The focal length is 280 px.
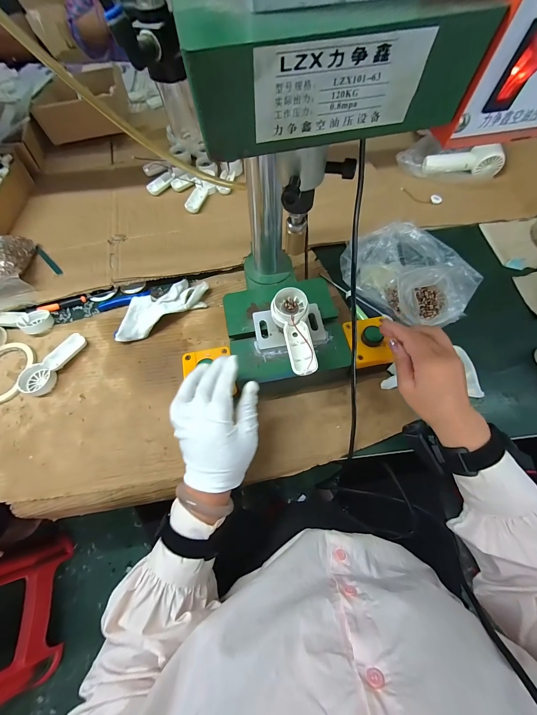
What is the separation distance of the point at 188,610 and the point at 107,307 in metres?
0.453

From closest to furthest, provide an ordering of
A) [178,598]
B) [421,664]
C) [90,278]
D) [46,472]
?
[421,664]
[178,598]
[46,472]
[90,278]

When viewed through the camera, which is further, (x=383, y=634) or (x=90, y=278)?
(x=90, y=278)

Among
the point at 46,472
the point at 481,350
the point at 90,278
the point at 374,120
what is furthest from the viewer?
the point at 90,278

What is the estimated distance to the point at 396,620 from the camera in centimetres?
23.0

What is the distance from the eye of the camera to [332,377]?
0.431 m

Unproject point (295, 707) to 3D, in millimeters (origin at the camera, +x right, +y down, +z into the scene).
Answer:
(18, 241, 193)

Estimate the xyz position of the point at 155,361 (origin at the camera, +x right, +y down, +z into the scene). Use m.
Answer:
(-0.180, 0.006, 0.449)

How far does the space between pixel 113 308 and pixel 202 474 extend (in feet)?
1.156

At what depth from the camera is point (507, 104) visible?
0.136 m

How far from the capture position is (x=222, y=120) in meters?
0.115

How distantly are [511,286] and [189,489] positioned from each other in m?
0.608

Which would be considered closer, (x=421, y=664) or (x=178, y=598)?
(x=421, y=664)

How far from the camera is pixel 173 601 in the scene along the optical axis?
28.9 centimetres

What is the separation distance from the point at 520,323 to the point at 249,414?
0.471 meters

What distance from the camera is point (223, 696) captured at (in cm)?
19.6

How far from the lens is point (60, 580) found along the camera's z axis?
2.850ft

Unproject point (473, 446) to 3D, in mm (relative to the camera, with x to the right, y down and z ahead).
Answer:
(222, 96, 304)

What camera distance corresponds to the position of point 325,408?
1.363 feet

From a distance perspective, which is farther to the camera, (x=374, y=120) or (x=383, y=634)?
(x=383, y=634)

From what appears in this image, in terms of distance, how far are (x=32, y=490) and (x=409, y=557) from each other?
51.0 centimetres

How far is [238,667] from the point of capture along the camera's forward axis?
8.28 inches

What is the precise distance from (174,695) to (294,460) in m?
0.236
